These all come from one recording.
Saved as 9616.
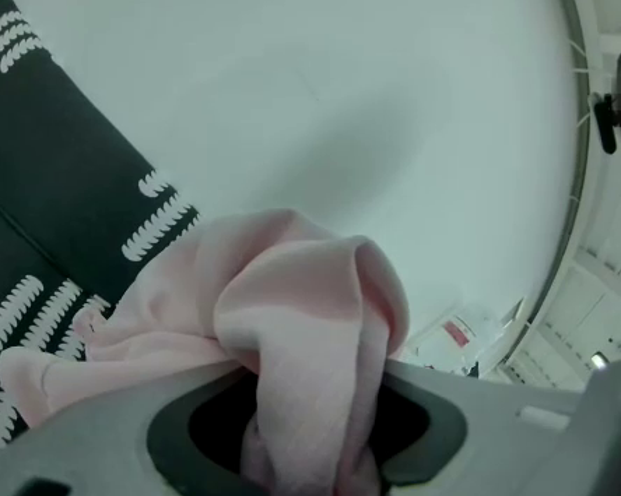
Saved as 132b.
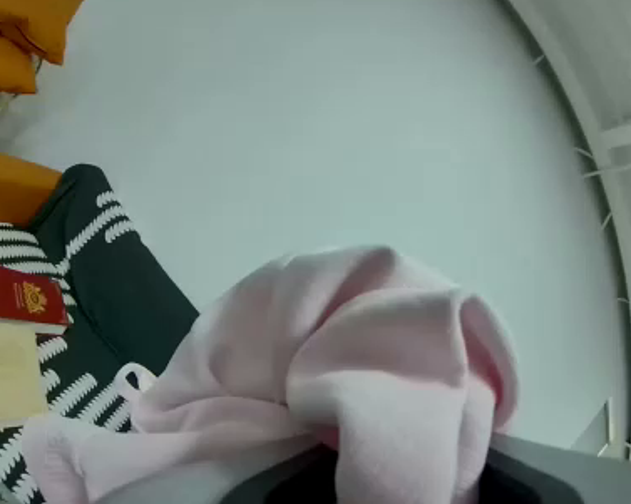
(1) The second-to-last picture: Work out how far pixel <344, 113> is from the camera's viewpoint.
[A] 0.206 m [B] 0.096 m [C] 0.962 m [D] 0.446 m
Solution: [D]
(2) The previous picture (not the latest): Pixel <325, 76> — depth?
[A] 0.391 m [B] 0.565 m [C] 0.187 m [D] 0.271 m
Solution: [A]
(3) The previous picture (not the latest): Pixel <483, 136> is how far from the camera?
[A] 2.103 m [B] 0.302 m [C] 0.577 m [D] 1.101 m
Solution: [C]
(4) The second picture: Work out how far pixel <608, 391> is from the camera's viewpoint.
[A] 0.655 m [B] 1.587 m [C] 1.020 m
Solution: [C]
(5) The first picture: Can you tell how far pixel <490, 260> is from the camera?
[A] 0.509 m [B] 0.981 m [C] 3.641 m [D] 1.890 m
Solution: [B]
